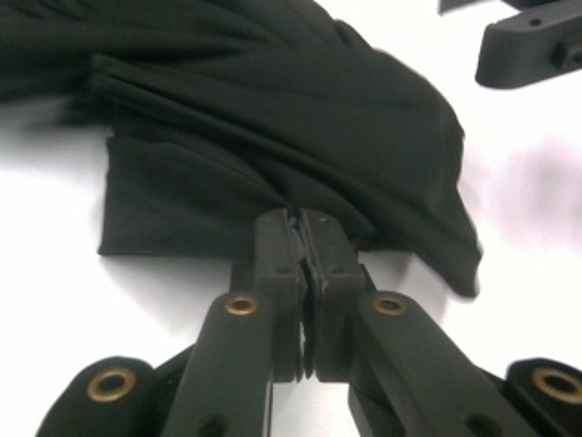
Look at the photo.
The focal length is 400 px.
crumpled black cloth garment position in the image = 251,119
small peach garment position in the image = Not in frame
